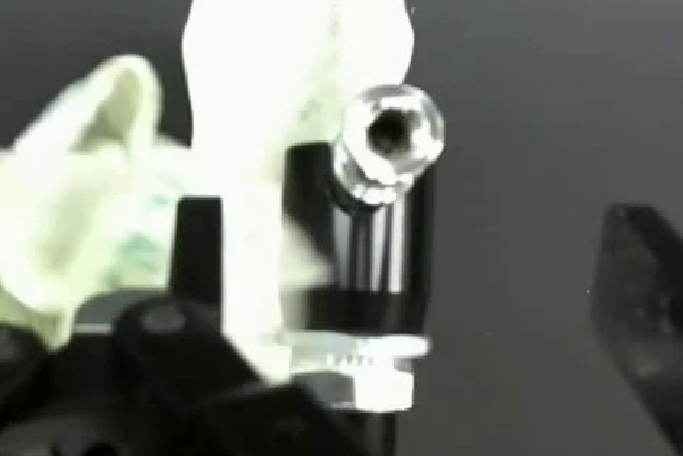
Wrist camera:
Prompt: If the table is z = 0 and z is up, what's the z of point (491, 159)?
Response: It's 0.0 cm up.

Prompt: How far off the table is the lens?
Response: It's 40.0 cm up.

